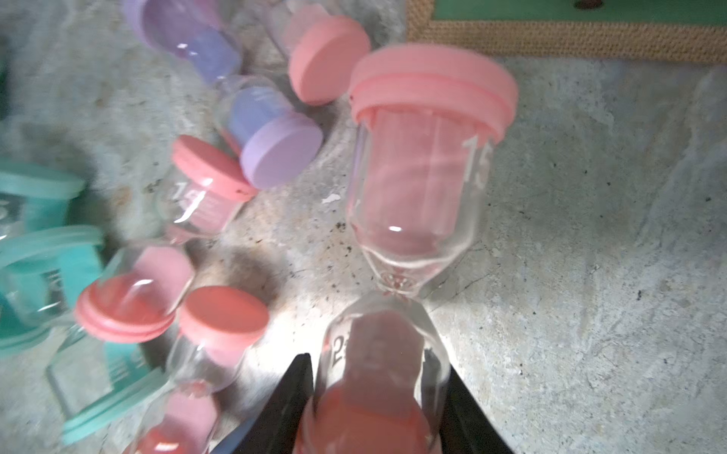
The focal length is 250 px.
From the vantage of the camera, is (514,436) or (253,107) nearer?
(253,107)

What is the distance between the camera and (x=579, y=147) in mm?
144

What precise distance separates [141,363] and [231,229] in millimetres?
88

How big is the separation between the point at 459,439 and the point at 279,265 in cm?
12.3

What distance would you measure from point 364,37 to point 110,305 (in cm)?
18.2

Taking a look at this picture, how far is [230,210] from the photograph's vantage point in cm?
13.8

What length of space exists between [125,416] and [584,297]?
29.5 cm

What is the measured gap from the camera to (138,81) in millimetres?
157

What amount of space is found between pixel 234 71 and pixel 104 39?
90 mm

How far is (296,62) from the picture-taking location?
0.123m

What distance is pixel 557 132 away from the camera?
0.476ft

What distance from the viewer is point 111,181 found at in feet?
0.526

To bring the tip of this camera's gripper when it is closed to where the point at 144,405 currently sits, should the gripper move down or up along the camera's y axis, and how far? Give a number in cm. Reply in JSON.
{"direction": "down", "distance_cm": 5.9}

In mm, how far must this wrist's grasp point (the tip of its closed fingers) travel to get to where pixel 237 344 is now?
75

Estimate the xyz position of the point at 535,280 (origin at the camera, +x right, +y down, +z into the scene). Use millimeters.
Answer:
(97, 31, 148)

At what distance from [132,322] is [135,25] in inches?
5.74

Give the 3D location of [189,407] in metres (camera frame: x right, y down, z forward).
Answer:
(-0.102, 0.097, 0.145)

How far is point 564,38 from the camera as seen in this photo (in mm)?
137

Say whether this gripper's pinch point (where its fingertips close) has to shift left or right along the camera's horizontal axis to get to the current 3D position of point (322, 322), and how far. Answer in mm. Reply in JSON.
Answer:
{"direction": "left", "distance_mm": 29}

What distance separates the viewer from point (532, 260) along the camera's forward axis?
0.486ft

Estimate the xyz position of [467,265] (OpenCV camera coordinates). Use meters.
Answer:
(0.058, 0.022, 0.150)

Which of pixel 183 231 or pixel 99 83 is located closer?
pixel 183 231

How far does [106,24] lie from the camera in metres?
0.157

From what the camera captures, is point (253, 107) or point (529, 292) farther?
point (529, 292)

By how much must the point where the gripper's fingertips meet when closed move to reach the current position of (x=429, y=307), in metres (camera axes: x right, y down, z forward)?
(0.036, -0.005, 0.057)
